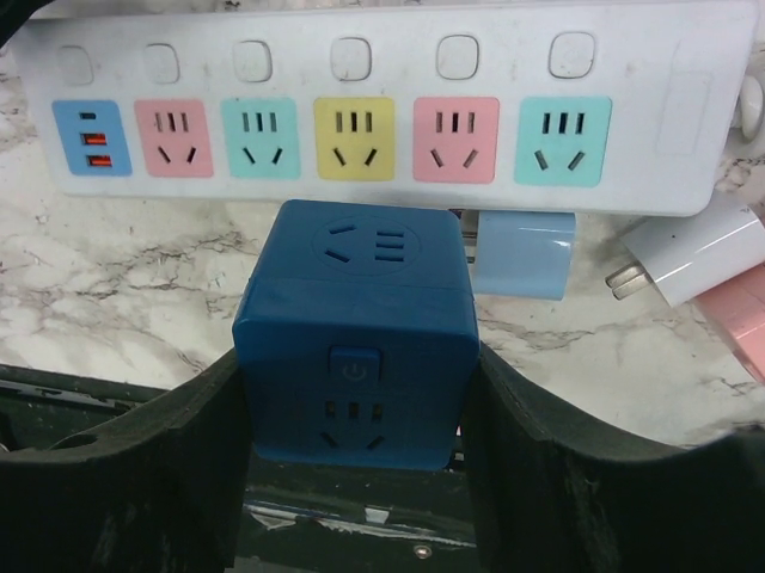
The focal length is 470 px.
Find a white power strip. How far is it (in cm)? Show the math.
Pixel: (540, 106)
Endpoints: (31, 107), (733, 107)
Apparent size = 733 - 31 = 702 px
True size ≈ 29.6 cm
Depth = focal length · true size / apparent size = 470 · 29.6 / 702 = 19.8 cm
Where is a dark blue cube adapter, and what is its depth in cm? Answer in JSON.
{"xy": [356, 328], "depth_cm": 11.1}
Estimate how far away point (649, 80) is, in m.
0.171
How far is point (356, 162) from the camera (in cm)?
20.1
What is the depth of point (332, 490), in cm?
33.1
